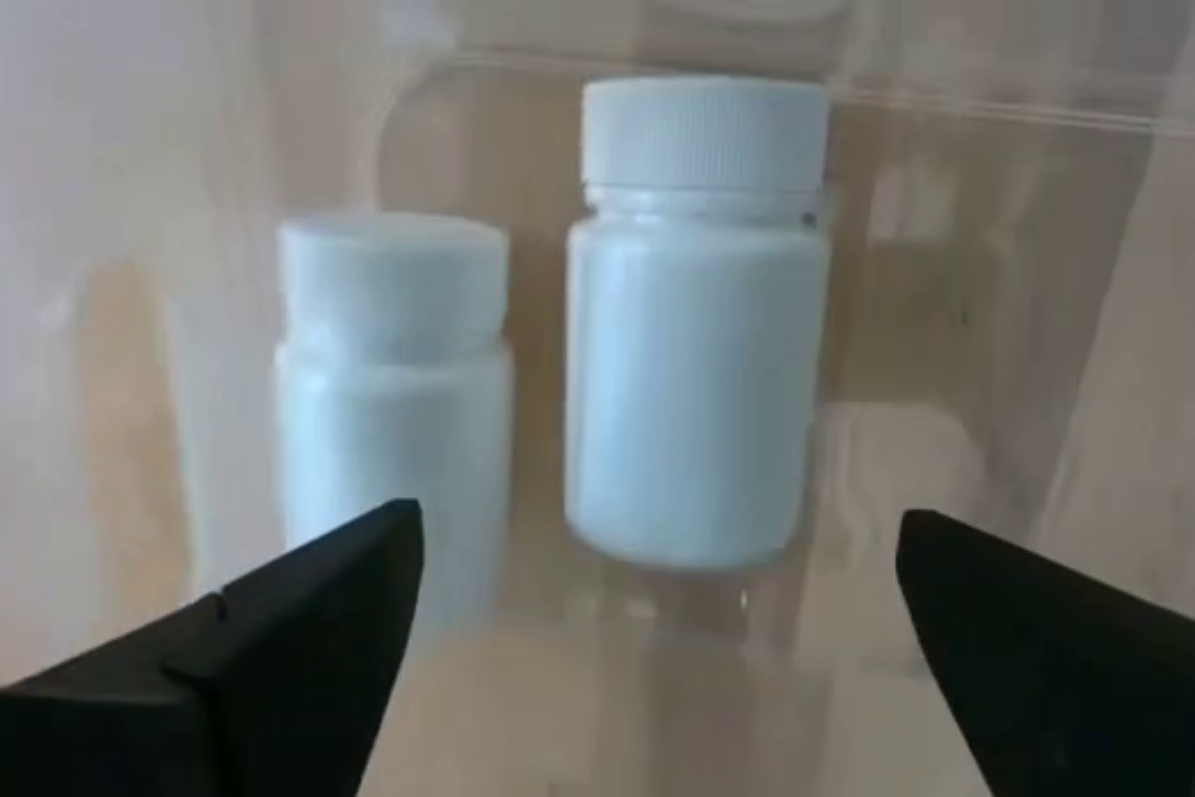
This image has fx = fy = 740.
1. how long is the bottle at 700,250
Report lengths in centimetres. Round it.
About 7 centimeters.
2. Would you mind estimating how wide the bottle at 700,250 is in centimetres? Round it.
About 4 centimeters.
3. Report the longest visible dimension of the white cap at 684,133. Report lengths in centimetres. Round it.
About 3 centimeters.
